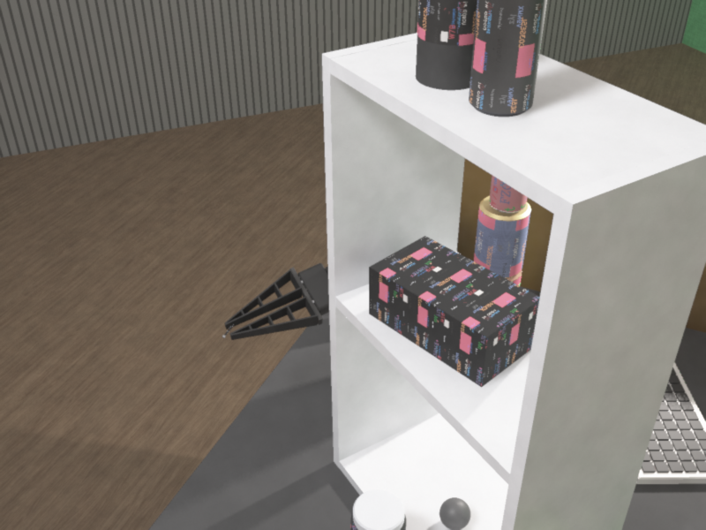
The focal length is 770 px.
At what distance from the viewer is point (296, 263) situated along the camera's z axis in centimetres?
282.9

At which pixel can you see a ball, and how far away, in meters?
(454,513), 0.958 meters

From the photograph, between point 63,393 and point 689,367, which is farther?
point 63,393

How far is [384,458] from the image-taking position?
42.35 inches

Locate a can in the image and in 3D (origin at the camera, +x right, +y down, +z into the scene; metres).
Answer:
(501,239), at (0.216, -0.036, 1.122)

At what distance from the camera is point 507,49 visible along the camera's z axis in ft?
1.951

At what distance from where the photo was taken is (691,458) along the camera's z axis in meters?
1.070

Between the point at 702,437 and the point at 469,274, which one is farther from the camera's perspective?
the point at 702,437

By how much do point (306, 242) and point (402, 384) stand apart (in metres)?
1.912

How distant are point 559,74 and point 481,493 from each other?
0.575 metres

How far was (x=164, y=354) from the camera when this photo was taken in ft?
7.959

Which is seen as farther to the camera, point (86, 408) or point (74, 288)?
point (74, 288)

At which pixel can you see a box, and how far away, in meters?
[454, 308], 0.780 meters

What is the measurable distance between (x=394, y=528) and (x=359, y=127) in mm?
451

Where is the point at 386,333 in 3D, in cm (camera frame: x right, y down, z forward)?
(3.6, 7.5, 85.2)

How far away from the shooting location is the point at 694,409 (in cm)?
114.7

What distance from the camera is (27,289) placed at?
2.709m

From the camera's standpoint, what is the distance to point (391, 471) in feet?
3.471

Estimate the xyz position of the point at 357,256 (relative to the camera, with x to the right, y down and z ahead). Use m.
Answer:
(0.006, -0.010, 0.894)

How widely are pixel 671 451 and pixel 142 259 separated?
7.135ft
